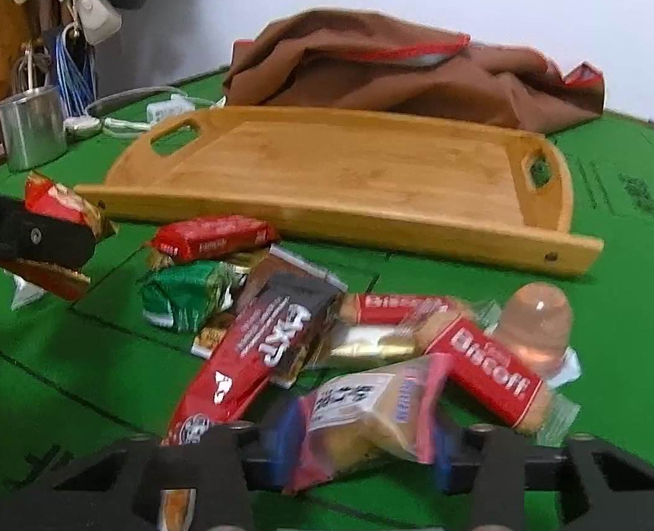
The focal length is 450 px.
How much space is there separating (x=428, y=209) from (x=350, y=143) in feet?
0.509

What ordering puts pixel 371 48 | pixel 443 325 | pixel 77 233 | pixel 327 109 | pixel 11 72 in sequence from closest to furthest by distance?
pixel 77 233 → pixel 443 325 → pixel 371 48 → pixel 327 109 → pixel 11 72

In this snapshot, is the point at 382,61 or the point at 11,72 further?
the point at 11,72

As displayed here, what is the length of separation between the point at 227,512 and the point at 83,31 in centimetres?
98.2

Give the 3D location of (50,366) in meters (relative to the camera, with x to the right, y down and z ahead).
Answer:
(-0.140, 0.048, 0.195)

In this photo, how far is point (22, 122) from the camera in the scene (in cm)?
44.0

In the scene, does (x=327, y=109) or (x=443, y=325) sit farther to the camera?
(x=327, y=109)

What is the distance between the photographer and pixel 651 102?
70.9 cm

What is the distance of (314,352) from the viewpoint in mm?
193

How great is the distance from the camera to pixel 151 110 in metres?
0.532

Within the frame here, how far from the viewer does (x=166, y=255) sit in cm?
22.6

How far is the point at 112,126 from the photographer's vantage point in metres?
0.591

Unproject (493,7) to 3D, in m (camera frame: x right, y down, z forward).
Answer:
(0.314, -0.516, 0.757)

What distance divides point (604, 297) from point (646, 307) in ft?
0.101

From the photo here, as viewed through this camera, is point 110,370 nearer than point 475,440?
No

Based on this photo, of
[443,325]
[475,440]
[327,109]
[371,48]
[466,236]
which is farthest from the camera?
[327,109]

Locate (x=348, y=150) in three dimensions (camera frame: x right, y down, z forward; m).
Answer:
(0.019, -0.106, 0.416)

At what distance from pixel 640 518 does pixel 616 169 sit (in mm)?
518

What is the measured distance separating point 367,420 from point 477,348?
0.075 metres

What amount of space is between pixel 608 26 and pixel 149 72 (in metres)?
1.120

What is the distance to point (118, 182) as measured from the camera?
335 millimetres

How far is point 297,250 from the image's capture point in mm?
282

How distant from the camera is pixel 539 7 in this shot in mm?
719
